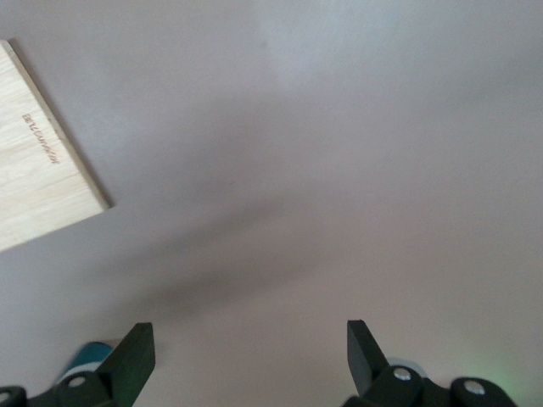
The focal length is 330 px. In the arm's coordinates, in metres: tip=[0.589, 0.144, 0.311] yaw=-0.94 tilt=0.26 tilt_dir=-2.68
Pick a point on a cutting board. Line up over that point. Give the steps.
Cutting board: at (49, 192)
Going straight down, the gripper lands at: (273, 164)
Error right in the picture ≈ -0.317 m
Error up in the picture ≈ -0.036 m
Picture right, in the arm's axes = (cos(yaw), sin(yaw)) = (cos(-0.94), sin(-0.94)) = (0.590, -0.808)
Picture up, in the arm's axes = (-sin(yaw), cos(yaw)) = (0.808, 0.590)
Move = error right × picture right + error up × picture up = -0.317 × (0.590, -0.808) + (-0.036) × (0.808, 0.590) = (-0.216, 0.235) m
Goal = tip + move = (0.589, 0.144) + (-0.216, 0.235) = (0.373, 0.379) m
Length of the move = √((-0.216)² + 0.235²) = 0.319 m
Already lined up (within 0.02 m)? 0.319 ≥ 0.02, so no
